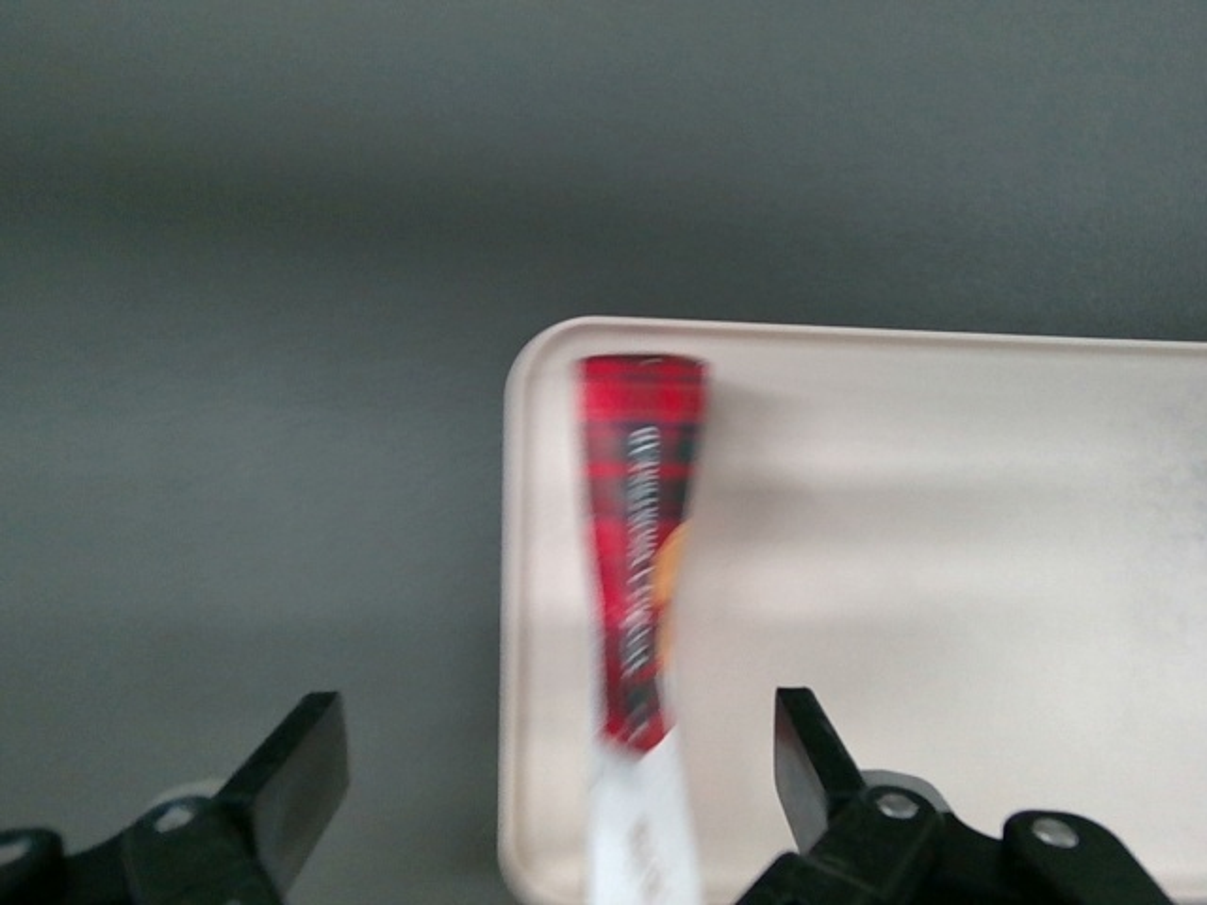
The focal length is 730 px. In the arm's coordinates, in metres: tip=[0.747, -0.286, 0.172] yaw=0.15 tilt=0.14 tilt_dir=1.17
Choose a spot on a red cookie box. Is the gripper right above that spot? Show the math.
Red cookie box: pixel (642, 564)
Where the gripper would land: (553, 562)
Gap right in the image ≈ 0.031 m
Gap up in the image ≈ 0.012 m
Image right, in the arm's axes = (cos(yaw), sin(yaw)) = (cos(0.15), sin(0.15)) = (0.989, 0.149)
Image up, in the arm's axes = (-sin(yaw), cos(yaw)) = (-0.149, 0.989)
Move = gap right × image right + gap up × image up = 0.031 × (0.989, 0.149) + 0.012 × (-0.149, 0.989) = (0.029, 0.016) m
New position = tip + move = (0.747, -0.286) + (0.029, 0.016) = (0.776, -0.270) m
Length of the move = √(0.029² + 0.016²) = 0.033 m
Lined up (within 0.02 m)? 0.033 ≥ 0.02, so no
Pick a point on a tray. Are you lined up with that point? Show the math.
Tray: pixel (945, 564)
Where the gripper would land: (553, 562)
Gap right in the image ≈ 0.182 m
Gap up in the image ≈ -0.006 m
Image right, in the arm's axes = (cos(yaw), sin(yaw)) = (cos(0.15), sin(0.15)) = (0.989, 0.149)
Image up, in the arm's axes = (-sin(yaw), cos(yaw)) = (-0.149, 0.989)
Move = gap right × image right + gap up × image up = 0.182 × (0.989, 0.149) + (-0.006) × (-0.149, 0.989) = (0.181, 0.021) m
New position = tip + move = (0.747, -0.286) + (0.181, 0.021) = (0.928, -0.265) m
Length of the move = √(0.181² + 0.021²) = 0.182 m
Lined up (within 0.02 m)? 0.182 ≥ 0.02, so no
